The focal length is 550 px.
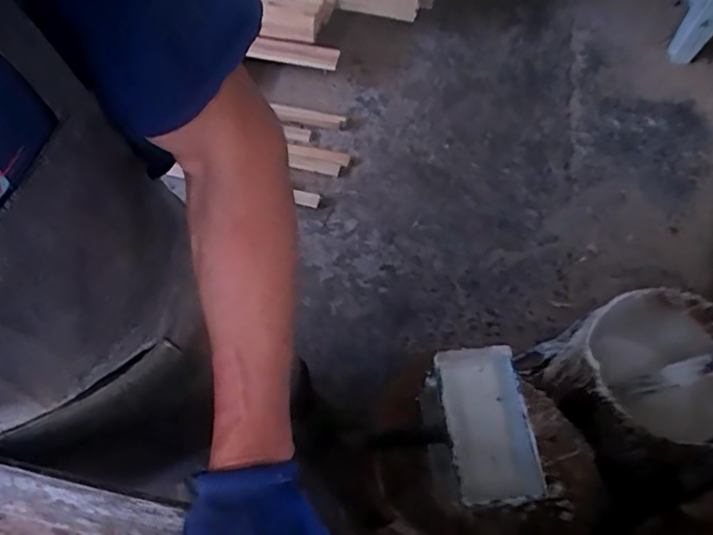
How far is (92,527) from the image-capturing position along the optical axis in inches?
15.66

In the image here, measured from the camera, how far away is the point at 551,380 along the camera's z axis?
1.067 meters

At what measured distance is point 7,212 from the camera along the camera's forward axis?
0.836 feet

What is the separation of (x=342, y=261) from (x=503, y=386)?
80.2 cm

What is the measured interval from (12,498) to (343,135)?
1404mm

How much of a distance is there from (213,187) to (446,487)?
0.582 meters

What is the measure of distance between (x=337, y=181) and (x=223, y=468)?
1.214 metres

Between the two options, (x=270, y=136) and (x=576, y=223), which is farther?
(x=576, y=223)

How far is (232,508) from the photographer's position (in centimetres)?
36.6

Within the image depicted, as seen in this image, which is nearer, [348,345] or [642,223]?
[348,345]

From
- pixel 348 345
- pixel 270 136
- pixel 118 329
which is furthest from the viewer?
pixel 348 345

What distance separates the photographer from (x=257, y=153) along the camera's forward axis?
0.349 m

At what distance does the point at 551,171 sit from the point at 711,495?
2.882 feet

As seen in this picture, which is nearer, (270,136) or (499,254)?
(270,136)

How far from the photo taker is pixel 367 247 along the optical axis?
57.96 inches

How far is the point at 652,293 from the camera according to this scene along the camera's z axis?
0.972 m

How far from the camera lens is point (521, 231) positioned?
1.478m

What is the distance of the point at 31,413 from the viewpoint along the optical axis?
403 mm

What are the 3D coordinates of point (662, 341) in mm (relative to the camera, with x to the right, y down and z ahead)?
(589, 142, 1054)

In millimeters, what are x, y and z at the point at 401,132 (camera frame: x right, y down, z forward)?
(139, -411, 1673)

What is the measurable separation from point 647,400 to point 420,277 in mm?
593

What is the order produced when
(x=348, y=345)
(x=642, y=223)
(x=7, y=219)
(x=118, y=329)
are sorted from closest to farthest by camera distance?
(x=7, y=219), (x=118, y=329), (x=348, y=345), (x=642, y=223)

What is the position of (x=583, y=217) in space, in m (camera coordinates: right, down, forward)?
(0.612, -0.134, 1.480)
